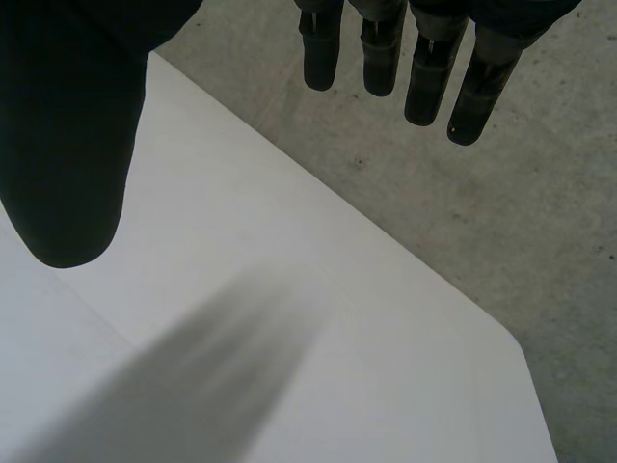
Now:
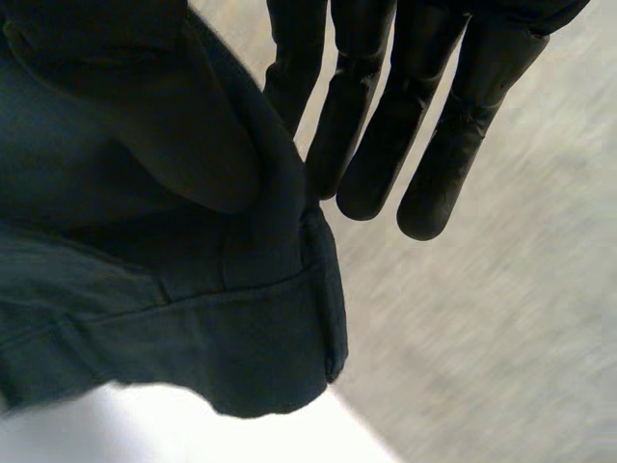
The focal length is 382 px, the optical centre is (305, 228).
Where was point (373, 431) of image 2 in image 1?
[403, 244]
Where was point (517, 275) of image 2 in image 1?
[551, 63]
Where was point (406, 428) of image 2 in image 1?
[435, 236]
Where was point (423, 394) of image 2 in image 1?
[451, 202]
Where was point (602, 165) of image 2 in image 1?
out of view
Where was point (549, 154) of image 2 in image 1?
out of view
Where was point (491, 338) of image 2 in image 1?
[520, 135]
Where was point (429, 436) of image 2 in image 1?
[457, 240]
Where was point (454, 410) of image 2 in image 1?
[482, 212]
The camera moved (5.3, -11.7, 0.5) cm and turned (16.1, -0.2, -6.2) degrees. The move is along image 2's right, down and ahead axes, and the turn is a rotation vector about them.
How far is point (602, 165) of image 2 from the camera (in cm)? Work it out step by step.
In image 1: out of view, so can't triangulate
Depth by eye ≈ 57.0 cm
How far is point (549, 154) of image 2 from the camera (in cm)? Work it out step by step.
In image 1: out of view, so can't triangulate
Depth by eye ≈ 59.5 cm
